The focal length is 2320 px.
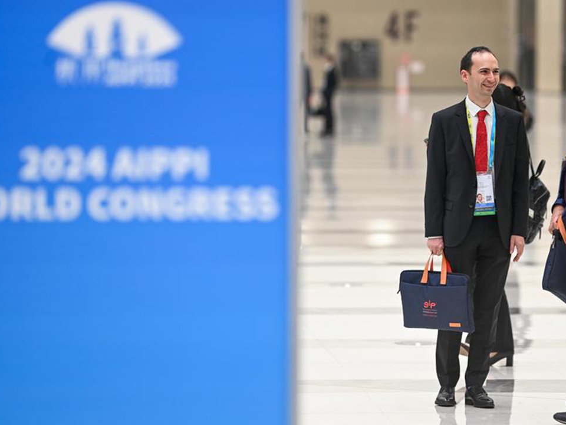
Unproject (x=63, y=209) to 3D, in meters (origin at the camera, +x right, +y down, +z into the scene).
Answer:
(-0.44, -0.01, 4.71)

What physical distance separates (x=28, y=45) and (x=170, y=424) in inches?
33.4

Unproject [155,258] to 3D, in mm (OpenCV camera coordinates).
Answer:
(-262, 95, 4783)

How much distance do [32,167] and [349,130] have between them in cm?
5291

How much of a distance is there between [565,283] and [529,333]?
4.81 metres

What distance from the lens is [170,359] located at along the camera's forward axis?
4.83 meters

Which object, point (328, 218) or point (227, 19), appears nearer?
point (227, 19)

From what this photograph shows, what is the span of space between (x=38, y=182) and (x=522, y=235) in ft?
20.9

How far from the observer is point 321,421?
35.8 ft

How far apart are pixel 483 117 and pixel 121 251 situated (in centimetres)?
622

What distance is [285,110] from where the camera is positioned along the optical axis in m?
4.66

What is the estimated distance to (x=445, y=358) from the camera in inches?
445

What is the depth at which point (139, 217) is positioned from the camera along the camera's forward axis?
473 cm

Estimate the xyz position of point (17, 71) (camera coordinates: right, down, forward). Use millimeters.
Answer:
(-535, -284, 4672)

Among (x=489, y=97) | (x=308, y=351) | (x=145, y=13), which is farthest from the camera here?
(x=308, y=351)

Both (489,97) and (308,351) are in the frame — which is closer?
(489,97)

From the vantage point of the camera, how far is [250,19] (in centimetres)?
464

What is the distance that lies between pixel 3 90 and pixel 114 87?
0.73ft

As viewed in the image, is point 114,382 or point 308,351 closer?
point 114,382

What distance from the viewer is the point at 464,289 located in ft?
34.7

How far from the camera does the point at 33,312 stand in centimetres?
478

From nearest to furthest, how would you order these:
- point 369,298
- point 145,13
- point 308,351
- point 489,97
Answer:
point 145,13, point 489,97, point 308,351, point 369,298

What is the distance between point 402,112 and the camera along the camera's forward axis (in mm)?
72286
